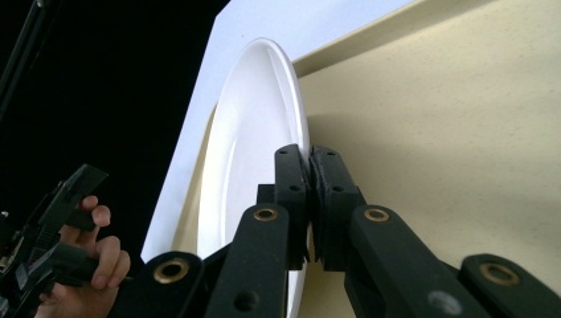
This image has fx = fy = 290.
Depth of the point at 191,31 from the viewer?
43.7 in.
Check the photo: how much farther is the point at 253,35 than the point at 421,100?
9.2 in.
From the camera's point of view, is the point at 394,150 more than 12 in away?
No.
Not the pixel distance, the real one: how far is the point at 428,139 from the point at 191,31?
46.0 in.
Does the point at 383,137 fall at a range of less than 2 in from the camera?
No.
